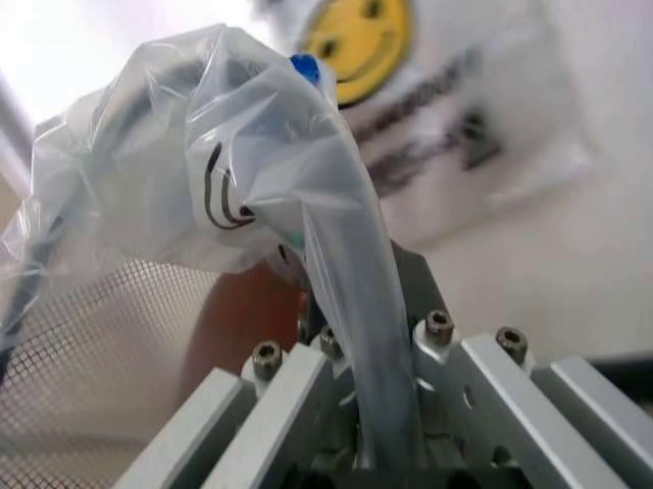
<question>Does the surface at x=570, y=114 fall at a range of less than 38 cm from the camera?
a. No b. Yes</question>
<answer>b. Yes</answer>
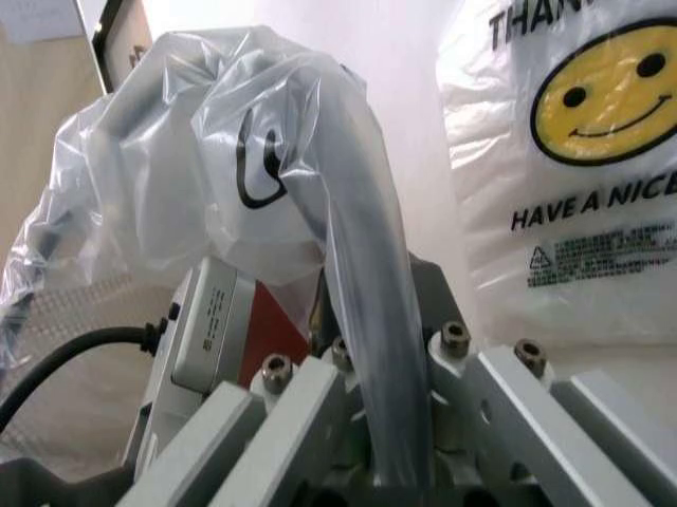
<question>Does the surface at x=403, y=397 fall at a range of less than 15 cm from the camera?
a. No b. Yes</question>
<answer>b. Yes</answer>
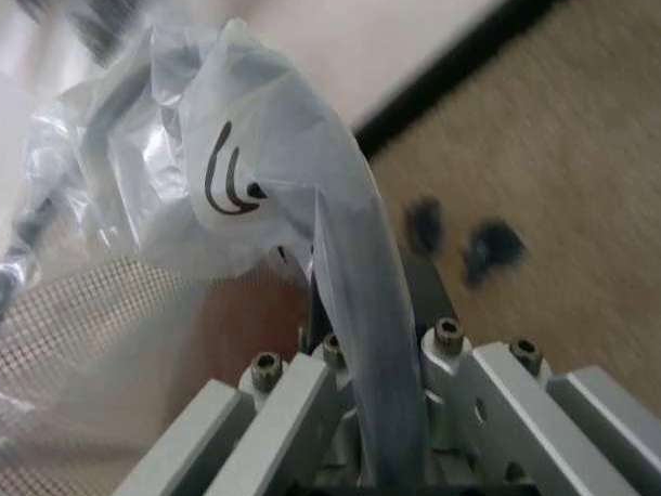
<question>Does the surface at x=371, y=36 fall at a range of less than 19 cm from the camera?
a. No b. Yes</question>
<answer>a. No</answer>
